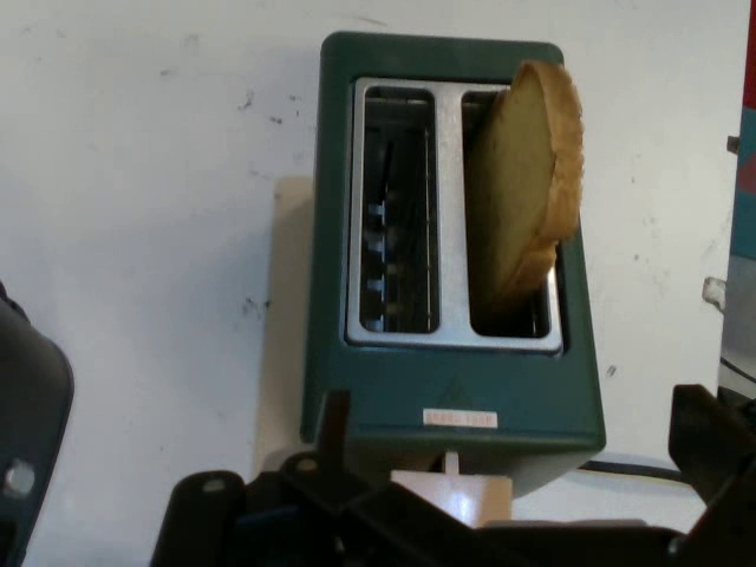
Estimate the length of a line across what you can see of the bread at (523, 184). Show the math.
True span: about 10.9 cm
Edge pixels: (523, 63), (523, 304)
Span in pixels = 304 - 63 = 241 px
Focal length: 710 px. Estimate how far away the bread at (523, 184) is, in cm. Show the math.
Distance from the camera = focal length * true span / span in pixels = 710 * 10.9 / 241 = 32.1 cm
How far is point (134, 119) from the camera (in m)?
0.524
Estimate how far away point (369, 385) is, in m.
0.286
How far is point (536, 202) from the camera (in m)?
0.297
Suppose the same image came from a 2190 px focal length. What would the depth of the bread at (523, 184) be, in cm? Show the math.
Distance from the camera = focal length * true span / span in pixels = 2190 * 10.9 / 241 = 99.0 cm
